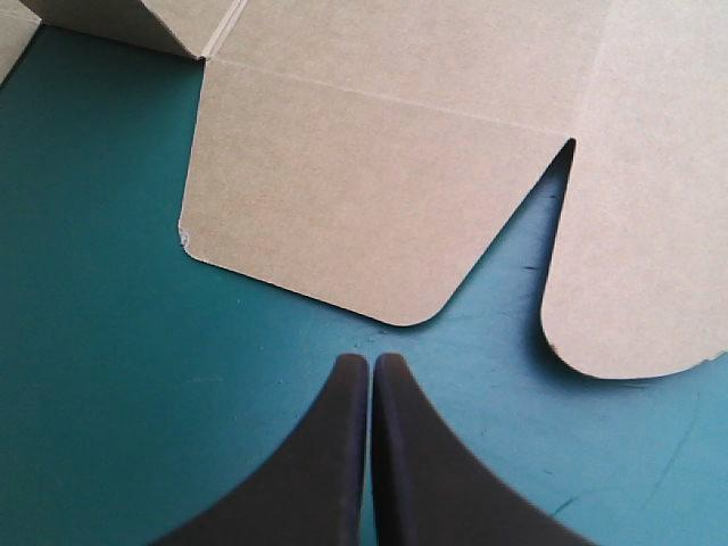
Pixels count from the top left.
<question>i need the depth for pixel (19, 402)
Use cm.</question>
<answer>22.6 cm.</answer>
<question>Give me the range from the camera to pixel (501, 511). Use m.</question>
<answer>0.067 m.</answer>
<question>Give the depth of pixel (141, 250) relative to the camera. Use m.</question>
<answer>0.245 m.</answer>
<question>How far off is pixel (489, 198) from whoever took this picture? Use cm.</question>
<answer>23.5 cm.</answer>
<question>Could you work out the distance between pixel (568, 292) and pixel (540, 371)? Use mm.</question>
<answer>31 mm.</answer>
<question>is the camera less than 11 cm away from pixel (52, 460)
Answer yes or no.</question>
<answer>No.</answer>
